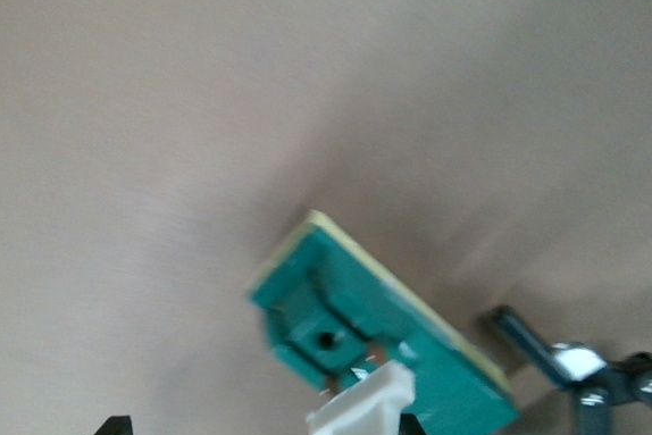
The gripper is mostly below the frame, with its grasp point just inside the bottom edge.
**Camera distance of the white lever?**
14.4 cm.

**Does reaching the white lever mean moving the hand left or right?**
Right.

